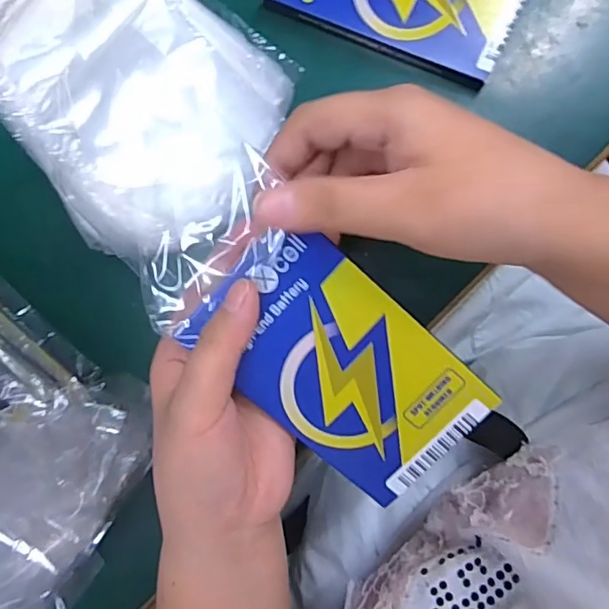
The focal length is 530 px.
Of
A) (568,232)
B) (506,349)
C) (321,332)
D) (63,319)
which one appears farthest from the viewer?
(506,349)

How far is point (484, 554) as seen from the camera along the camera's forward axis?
9.52 inches

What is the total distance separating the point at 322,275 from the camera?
0.758 feet

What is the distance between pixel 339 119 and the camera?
0.206m

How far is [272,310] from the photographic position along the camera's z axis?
23.2 centimetres

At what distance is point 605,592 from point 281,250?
174 millimetres

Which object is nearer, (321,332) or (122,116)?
(321,332)

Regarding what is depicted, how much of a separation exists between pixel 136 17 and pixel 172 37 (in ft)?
0.079

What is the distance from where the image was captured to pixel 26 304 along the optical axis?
12.75 inches

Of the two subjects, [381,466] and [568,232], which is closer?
[568,232]

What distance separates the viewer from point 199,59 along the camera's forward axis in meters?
0.291

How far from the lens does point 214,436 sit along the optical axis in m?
0.215

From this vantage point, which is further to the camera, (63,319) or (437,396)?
(63,319)

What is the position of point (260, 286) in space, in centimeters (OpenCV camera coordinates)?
(-2.0, -0.8, 22.8)

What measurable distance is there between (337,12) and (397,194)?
155mm

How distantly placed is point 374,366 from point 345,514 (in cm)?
16.3

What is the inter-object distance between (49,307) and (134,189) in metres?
0.100

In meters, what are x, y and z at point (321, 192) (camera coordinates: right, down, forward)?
(0.006, -0.041, 0.195)

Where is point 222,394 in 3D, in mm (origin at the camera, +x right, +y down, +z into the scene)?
(-34, 36, 217)

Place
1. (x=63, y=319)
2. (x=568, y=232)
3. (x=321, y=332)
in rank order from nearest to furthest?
(x=568, y=232)
(x=321, y=332)
(x=63, y=319)

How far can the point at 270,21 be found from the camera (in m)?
0.302

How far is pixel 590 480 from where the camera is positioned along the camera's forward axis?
23.2cm

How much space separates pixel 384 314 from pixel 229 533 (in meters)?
0.115
